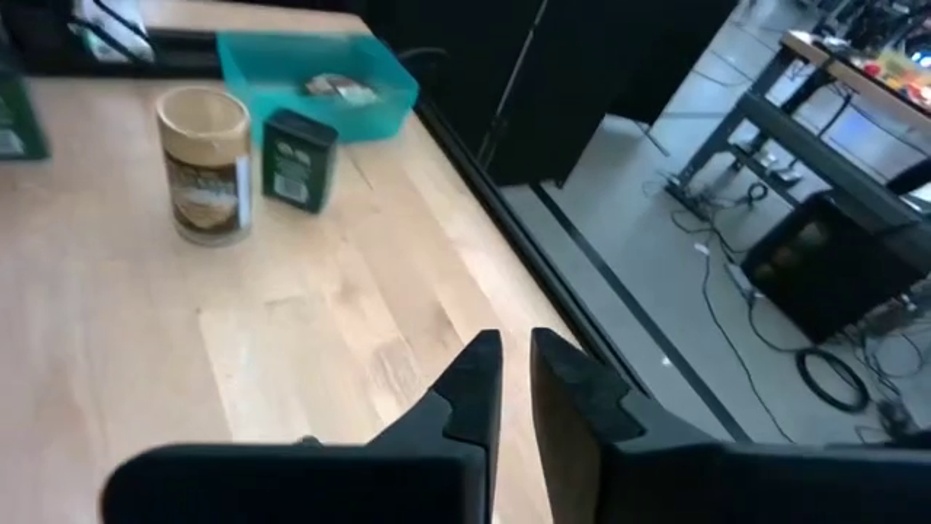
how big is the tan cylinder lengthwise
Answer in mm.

119

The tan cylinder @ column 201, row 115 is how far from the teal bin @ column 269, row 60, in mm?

231

